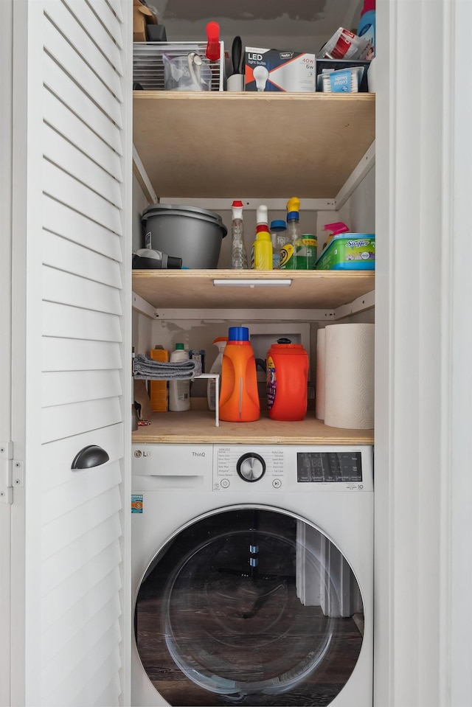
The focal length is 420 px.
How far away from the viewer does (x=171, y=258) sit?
1.21 m

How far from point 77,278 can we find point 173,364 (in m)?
0.48

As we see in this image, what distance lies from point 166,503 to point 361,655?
2.09 feet

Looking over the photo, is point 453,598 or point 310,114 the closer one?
point 453,598

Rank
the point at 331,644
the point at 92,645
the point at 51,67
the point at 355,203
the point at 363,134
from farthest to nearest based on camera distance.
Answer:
the point at 355,203, the point at 363,134, the point at 331,644, the point at 92,645, the point at 51,67

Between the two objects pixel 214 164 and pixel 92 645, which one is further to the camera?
pixel 214 164

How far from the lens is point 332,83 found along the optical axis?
3.96 ft

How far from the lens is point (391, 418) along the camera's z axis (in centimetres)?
101

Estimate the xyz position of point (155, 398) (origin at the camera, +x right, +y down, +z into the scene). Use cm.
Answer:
(-31, 17, 164)

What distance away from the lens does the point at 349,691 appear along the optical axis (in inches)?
43.1

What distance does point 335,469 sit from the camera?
114 cm

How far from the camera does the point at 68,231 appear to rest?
811mm

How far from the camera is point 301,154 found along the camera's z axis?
1.43 meters

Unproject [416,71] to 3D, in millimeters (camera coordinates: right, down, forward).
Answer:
(410, -641, 961)

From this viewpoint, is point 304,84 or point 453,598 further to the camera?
point 304,84

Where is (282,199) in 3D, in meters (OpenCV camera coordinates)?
(0.20, -0.65, 1.78)

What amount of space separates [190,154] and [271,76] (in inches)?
13.9

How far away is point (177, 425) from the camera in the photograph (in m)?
1.31

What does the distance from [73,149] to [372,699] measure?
4.90ft

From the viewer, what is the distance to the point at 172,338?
70.3 inches

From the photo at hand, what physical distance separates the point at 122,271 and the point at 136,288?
0.81ft

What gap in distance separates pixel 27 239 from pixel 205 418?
919mm

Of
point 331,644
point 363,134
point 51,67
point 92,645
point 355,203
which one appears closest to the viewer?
point 51,67
